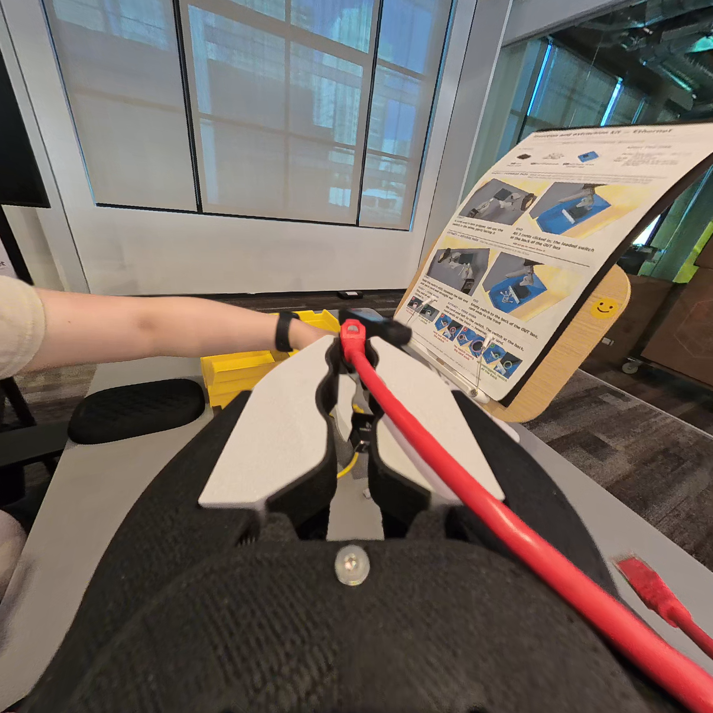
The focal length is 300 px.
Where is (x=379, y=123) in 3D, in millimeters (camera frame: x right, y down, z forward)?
(224, -2277, 2928)

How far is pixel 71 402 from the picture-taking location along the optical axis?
1501 mm

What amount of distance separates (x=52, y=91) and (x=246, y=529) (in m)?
3.179

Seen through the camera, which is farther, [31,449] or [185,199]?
[185,199]

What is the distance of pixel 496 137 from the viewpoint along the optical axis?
3.096m

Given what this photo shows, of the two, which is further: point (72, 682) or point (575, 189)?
point (575, 189)

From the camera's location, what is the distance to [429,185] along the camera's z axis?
11.131ft

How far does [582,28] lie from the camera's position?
9.819ft

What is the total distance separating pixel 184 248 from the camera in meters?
2.625

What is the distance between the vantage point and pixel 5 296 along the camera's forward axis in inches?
12.03

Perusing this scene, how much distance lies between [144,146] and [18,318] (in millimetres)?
2784

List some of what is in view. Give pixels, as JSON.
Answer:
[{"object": "red ethernet cord", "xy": [441, 454]}]

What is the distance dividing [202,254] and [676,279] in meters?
6.279

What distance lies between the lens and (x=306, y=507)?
72 millimetres

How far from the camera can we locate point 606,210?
372mm

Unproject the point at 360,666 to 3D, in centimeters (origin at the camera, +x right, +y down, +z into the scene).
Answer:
(0.0, 4.1, 4.0)

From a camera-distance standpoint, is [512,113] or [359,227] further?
[512,113]

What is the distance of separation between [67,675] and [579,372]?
312.1 cm
